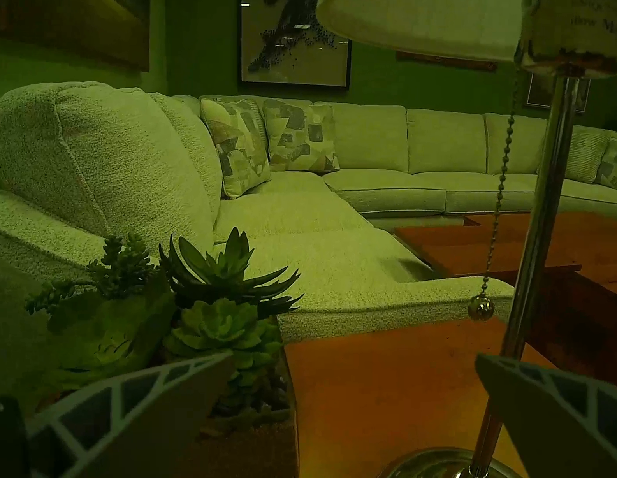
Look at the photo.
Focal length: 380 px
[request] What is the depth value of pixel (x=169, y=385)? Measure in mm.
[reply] Approximately 84 mm.
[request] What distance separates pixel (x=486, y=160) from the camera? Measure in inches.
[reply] That's 99.8 in.
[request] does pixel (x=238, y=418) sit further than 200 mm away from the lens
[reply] Yes
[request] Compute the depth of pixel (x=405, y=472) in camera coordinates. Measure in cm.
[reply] About 27.3 cm.
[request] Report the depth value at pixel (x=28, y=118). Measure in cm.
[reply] Looks like 46.6 cm.
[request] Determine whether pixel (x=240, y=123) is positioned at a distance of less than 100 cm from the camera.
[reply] No
